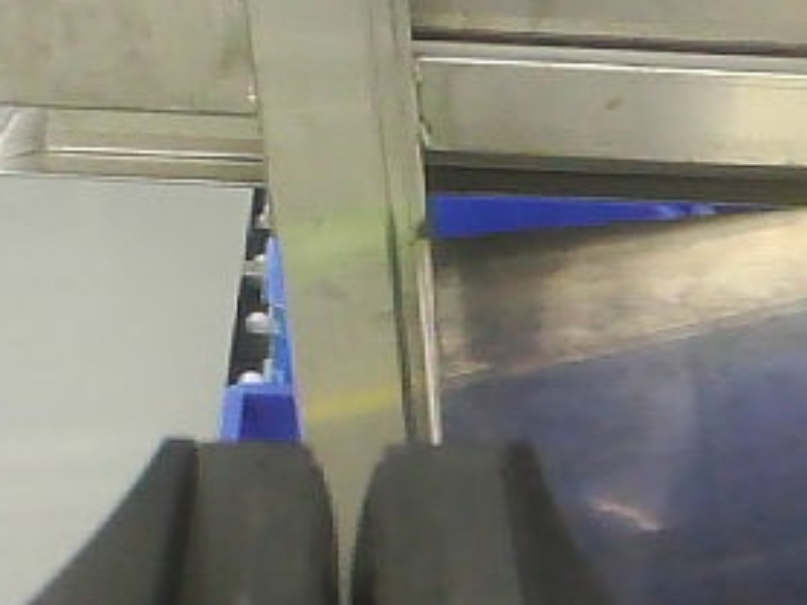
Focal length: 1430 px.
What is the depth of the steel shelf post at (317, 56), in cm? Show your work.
Actual size ≈ 6.0 cm
Edge pixels: (257, 64), (409, 45)
Size in the image = sqrt((409 - 257)^2 + (64 - 45)^2) = 153 px
Distance = focal length * actual size / size in the image = 1430 * 6.0 / 153 = 56.1 cm
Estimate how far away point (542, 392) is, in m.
0.468
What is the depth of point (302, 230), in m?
0.584
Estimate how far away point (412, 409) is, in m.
0.562
